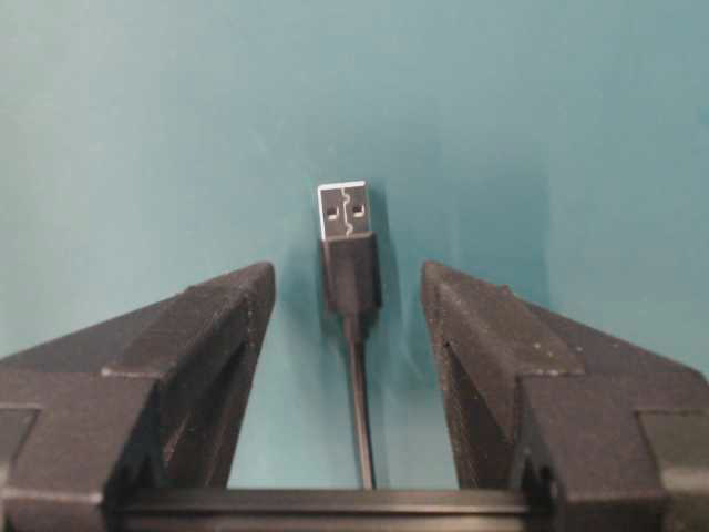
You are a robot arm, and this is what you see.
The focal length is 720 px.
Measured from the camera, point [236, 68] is 13.3cm away.
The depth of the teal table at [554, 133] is 13.4cm.
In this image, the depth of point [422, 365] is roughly 14.0cm.
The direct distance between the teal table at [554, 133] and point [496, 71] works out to 1.6cm.
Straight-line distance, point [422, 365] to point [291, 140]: 5.0cm.
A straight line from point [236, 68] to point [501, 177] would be 5.3cm long.
